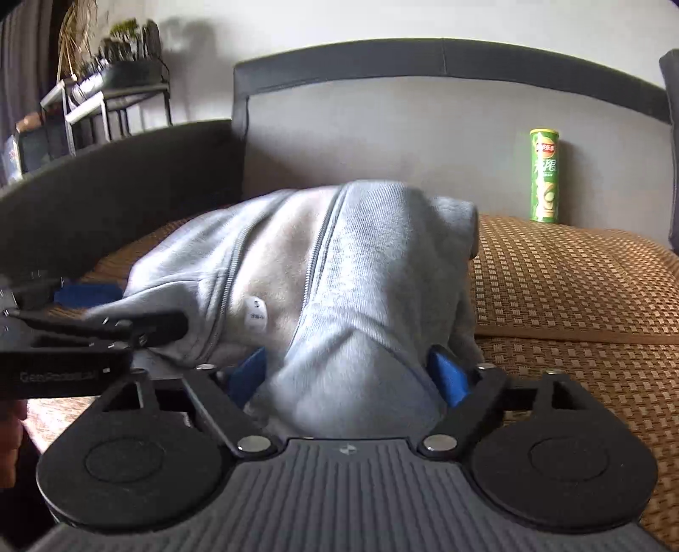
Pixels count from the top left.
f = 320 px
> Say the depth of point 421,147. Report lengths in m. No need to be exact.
0.65 meters
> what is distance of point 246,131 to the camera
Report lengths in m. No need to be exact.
0.77 meters
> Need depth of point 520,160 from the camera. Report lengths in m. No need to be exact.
0.58 meters
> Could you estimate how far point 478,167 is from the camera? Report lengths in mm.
623 millimeters
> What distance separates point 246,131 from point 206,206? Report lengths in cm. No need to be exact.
24 centimeters
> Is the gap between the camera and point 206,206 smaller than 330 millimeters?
nope
